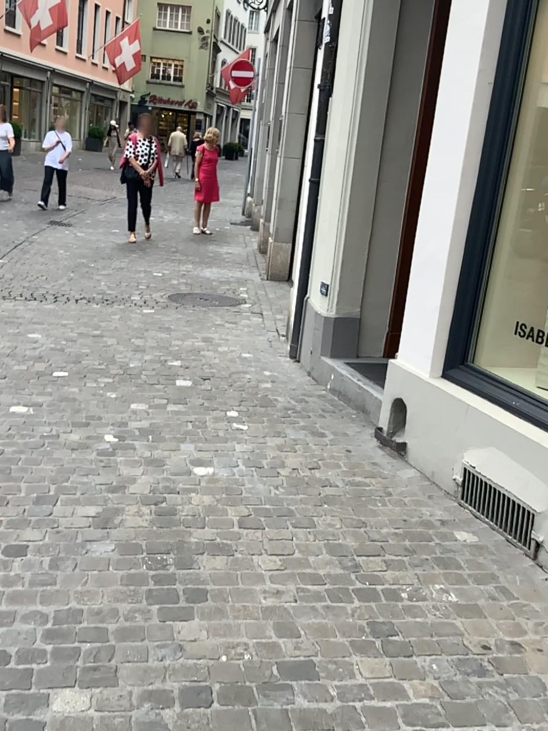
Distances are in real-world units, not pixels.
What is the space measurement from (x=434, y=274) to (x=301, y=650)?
197 cm

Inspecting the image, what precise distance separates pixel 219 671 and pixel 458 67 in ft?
8.71

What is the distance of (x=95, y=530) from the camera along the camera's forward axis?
311 cm

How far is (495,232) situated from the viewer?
3.86m

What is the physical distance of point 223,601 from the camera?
2.70 meters

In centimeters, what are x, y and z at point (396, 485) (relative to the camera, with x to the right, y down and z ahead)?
(53, 51, 378)

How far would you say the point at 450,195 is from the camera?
3.79 metres

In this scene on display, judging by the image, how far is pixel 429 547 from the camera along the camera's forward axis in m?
3.19

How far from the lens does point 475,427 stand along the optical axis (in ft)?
11.7

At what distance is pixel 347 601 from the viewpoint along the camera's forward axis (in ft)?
9.08

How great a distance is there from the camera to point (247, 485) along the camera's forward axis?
366 cm

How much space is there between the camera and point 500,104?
371 cm

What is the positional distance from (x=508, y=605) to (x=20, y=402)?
8.79ft

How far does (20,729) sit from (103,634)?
448 mm

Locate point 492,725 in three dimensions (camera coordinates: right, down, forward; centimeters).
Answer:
(54, 90, 221)

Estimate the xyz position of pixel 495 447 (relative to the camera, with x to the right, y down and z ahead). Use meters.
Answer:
(0.85, 0.32, 3.41)
